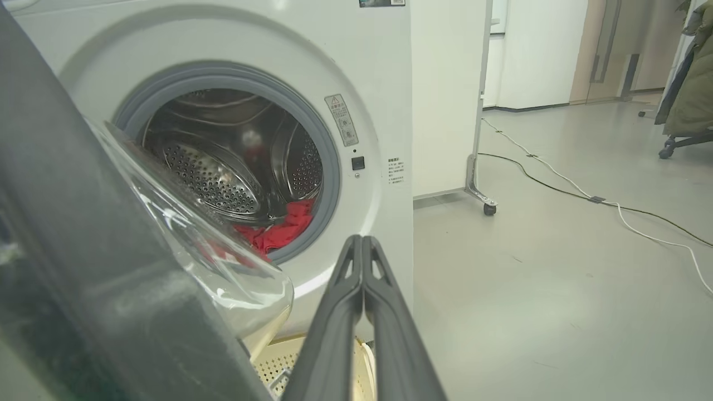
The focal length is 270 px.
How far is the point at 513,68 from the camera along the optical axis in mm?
2661

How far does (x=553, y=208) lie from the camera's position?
116.7 cm

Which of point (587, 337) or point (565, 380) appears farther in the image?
point (587, 337)

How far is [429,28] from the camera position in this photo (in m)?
0.896

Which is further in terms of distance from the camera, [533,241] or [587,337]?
[533,241]

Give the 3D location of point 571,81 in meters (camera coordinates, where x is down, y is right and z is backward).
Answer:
(-1.407, 2.199, -2.722)

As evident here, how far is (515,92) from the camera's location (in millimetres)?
2753

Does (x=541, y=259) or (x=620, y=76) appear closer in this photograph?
(x=541, y=259)

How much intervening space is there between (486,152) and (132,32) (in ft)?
6.498

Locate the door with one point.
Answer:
[83,222]

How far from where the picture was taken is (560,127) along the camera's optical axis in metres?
2.351

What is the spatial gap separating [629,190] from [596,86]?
2.295 metres

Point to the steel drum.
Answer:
(211,178)

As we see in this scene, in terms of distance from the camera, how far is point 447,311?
733 mm

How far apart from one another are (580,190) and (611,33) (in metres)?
2.497

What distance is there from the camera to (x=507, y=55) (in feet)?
8.593

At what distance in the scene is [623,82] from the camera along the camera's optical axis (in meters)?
2.744

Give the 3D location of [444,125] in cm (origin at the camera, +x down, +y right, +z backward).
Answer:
(-36.1, 34.1, -107.4)

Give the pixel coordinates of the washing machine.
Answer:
(378, 84)
